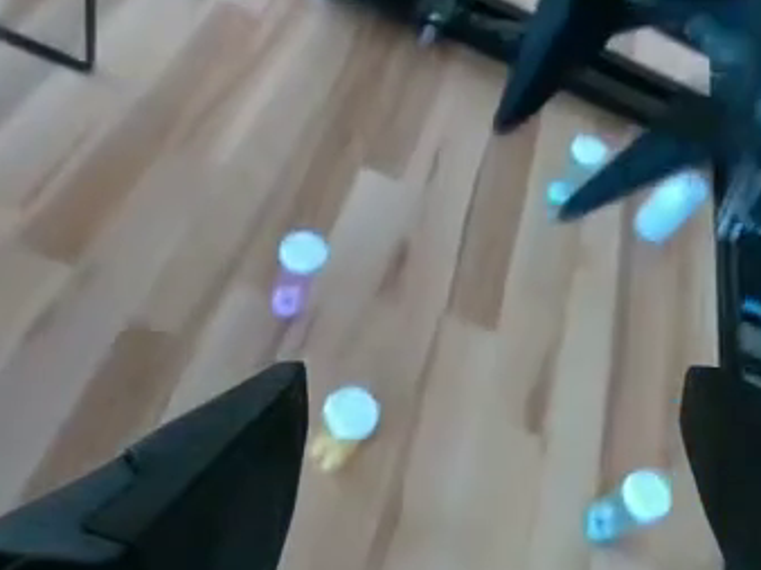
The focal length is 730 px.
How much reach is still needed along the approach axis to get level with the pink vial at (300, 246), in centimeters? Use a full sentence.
Along the gripper's pointing direction, the pink vial at (300, 246) lies ahead of the fingertips by 30.7 centimeters.
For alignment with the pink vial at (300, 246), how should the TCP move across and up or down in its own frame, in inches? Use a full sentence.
The in-plane displacement from the gripper axis to the pink vial at (300, 246) amounts to 3.7 inches left and 2.9 inches down.
